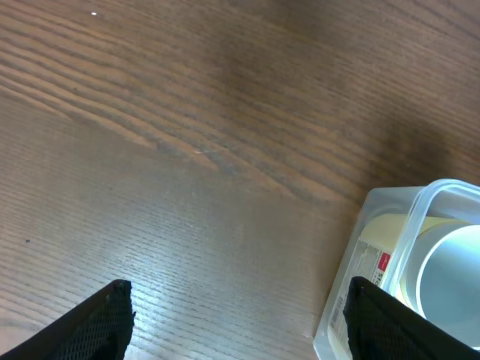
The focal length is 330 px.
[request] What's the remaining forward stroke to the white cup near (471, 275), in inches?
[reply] About 4.3 in, forward only.
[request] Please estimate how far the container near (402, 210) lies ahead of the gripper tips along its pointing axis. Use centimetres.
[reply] 12.4 cm ahead.
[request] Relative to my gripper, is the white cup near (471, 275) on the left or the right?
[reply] From what I can see, right.
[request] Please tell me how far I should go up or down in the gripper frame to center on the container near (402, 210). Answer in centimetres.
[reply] You'd move 4.6 cm down.
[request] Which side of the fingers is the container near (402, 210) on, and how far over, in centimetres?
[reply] Something like 12.0 cm right.
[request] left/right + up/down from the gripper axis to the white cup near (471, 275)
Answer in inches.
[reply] Shift 6.9 in right and 3.6 in down.
